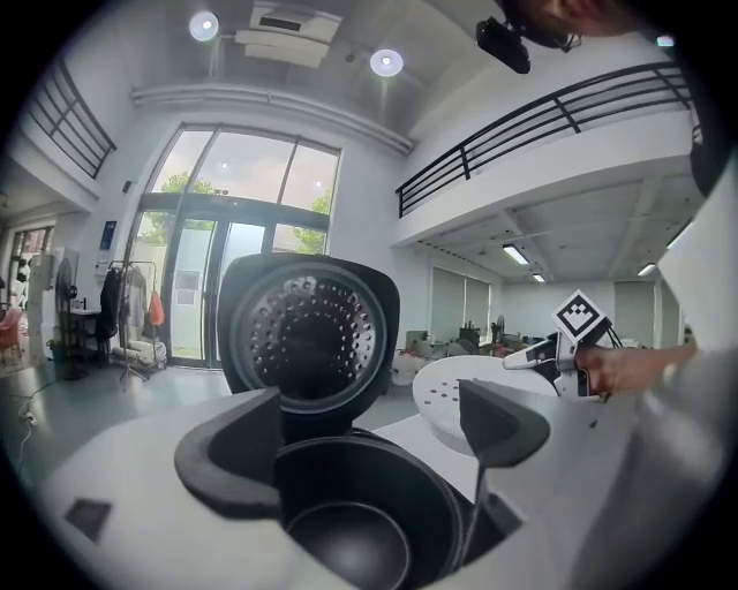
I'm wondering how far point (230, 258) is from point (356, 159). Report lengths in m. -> 3.034 meters
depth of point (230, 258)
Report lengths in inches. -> 87.6 inches
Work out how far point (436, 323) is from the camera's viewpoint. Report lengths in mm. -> 3928 millimeters
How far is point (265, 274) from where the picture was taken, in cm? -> 20.5 centimeters
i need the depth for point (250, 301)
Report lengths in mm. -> 201 millimeters
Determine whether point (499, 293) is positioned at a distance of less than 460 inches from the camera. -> yes
